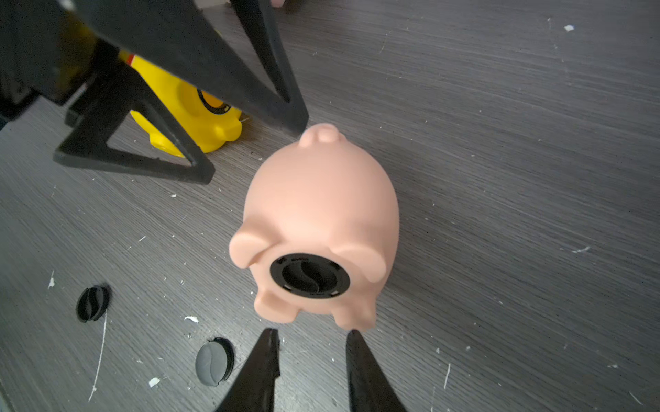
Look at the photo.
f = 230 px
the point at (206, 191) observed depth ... 270 millimetres
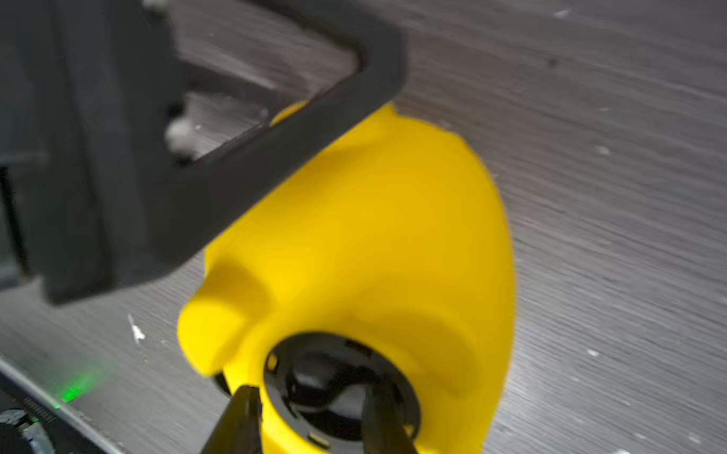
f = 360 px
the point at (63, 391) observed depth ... 273 millimetres
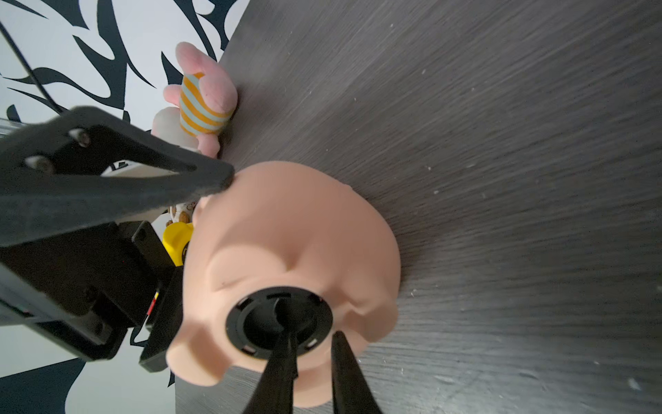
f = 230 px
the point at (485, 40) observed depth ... 123 millimetres
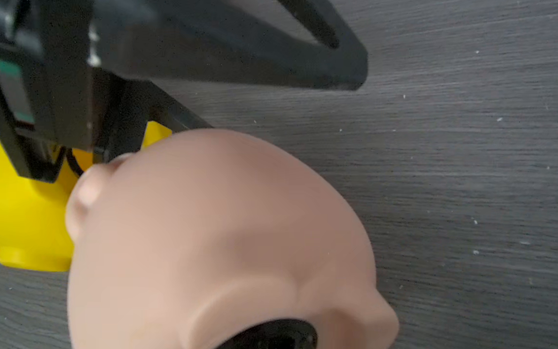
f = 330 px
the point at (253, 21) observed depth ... 70 millimetres
